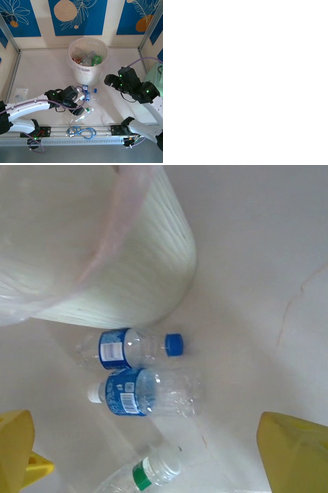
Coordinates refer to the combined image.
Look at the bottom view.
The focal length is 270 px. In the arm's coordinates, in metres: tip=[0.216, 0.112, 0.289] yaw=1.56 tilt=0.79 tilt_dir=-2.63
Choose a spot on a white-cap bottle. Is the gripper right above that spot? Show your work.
White-cap bottle: pixel (143, 394)
Where the gripper would land: (243, 395)
Error right in the picture ≈ -0.110 m
Error up in the picture ≈ 0.001 m
Picture right, in the arm's axes = (cos(yaw), sin(yaw)) = (cos(1.56), sin(1.56)) = (0.011, 1.000)
Picture up, in the arm's axes = (-sin(yaw), cos(yaw)) = (-1.000, 0.011)
Move = error right · picture right + error up · picture up = -0.110 · (0.011, 1.000) + 0.001 · (-1.000, 0.011) = (-0.002, -0.110) m
Goal = tip + move = (0.216, 0.112) + (-0.002, -0.110) = (0.214, 0.002) m
Distance to move = √((-0.002)² + (-0.110)²) = 0.110 m
Lined up (within 0.02 m)? 0.110 ≥ 0.02, so no
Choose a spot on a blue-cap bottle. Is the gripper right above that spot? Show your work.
Blue-cap bottle: pixel (130, 348)
Where the gripper would land: (243, 395)
Error right in the picture ≈ -0.133 m
Error up in the picture ≈ 0.060 m
Picture right, in the arm's axes = (cos(yaw), sin(yaw)) = (cos(1.56), sin(1.56)) = (0.011, 1.000)
Picture up, in the arm's axes = (-sin(yaw), cos(yaw)) = (-1.000, 0.011)
Move = error right · picture right + error up · picture up = -0.133 · (0.011, 1.000) + 0.060 · (-1.000, 0.011) = (-0.061, -0.132) m
Goal = tip + move = (0.216, 0.112) + (-0.061, -0.132) = (0.155, -0.020) m
Distance to move = √((-0.061)² + (-0.132)²) = 0.145 m
Lined up (within 0.02 m)? 0.145 ≥ 0.02, so no
